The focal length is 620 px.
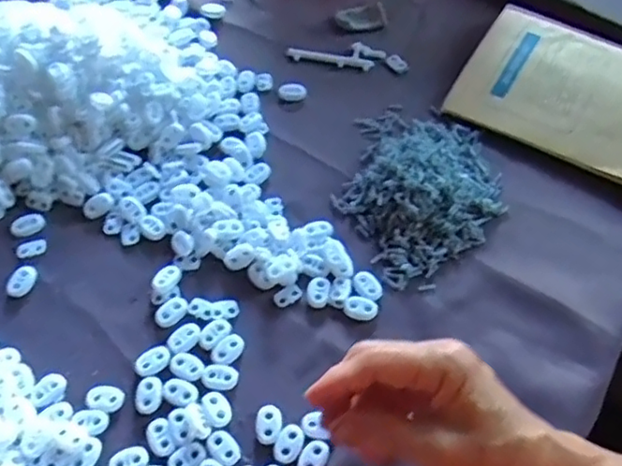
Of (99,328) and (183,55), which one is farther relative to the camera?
(183,55)

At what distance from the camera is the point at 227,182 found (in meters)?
0.477

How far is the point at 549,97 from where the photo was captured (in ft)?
1.702

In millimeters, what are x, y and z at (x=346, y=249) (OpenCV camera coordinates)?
(25, 12, 444)

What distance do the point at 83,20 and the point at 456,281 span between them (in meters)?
0.374

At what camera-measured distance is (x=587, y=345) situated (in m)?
0.411

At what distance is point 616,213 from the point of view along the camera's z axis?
46.8cm

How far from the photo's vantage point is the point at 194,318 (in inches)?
16.58

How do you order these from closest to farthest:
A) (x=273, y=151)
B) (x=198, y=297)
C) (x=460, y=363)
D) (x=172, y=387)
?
(x=460, y=363) < (x=172, y=387) < (x=198, y=297) < (x=273, y=151)

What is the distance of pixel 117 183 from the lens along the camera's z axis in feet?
1.580

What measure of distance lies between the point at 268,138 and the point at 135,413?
0.235 metres

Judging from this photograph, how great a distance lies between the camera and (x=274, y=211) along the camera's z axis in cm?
46.9

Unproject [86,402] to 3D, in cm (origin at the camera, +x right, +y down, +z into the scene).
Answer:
(-14.0, 10.6, 38.9)

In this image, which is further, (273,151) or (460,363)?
(273,151)

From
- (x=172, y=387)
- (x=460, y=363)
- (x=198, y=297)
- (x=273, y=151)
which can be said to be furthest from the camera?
(x=273, y=151)

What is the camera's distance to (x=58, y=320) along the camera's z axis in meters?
0.425

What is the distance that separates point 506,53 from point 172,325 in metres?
0.359

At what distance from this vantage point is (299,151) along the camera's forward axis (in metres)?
0.513

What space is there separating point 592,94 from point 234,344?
13.88 inches

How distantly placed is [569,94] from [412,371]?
1.073ft

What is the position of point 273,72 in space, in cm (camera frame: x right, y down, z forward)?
(-3.4, -14.6, 56.9)

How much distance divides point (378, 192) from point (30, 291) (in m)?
0.258

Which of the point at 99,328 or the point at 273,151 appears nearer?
the point at 99,328
